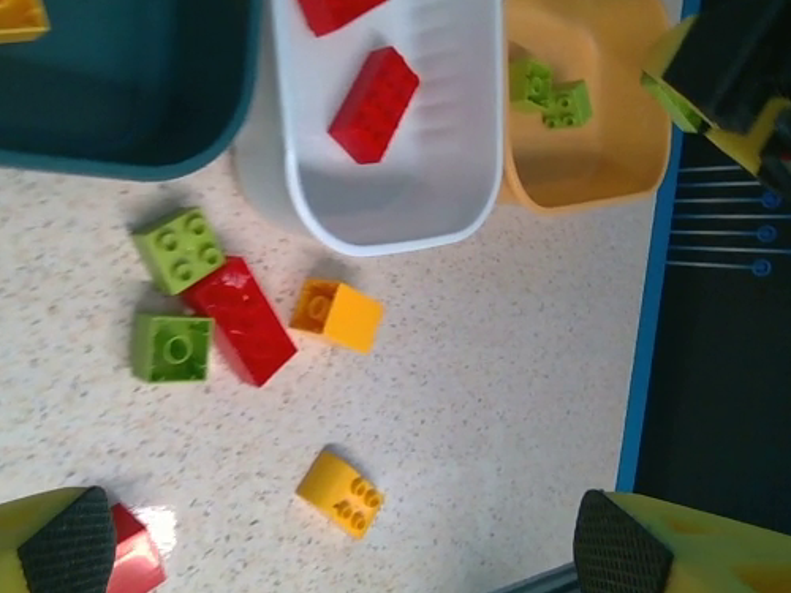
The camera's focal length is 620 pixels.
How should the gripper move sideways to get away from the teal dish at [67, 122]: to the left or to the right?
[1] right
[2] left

[1]

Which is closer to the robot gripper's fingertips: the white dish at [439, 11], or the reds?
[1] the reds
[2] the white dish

[1]

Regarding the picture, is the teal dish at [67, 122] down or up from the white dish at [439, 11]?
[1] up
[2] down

[2]

